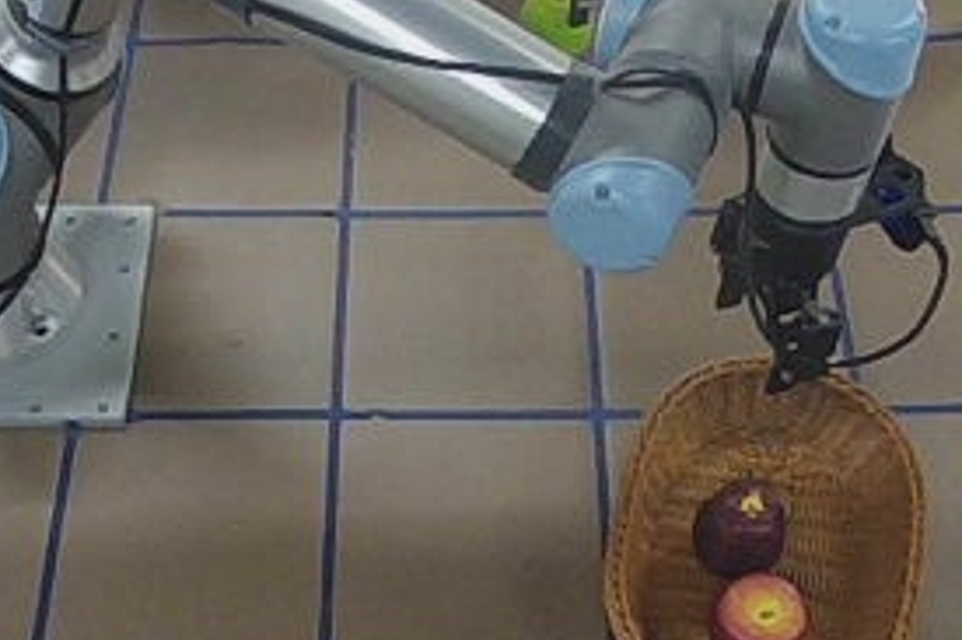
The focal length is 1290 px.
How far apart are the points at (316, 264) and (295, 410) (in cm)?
16.9
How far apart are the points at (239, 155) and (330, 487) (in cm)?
41.3
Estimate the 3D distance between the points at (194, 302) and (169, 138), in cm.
21.5
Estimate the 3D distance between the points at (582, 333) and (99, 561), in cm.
48.9
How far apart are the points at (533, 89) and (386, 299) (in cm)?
53.3
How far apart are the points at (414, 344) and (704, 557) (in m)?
0.355
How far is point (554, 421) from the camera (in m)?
1.181
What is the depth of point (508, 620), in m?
1.083
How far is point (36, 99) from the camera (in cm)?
107.5
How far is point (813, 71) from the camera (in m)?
0.783
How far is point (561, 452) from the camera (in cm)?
116.3
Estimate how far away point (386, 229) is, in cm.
129.8
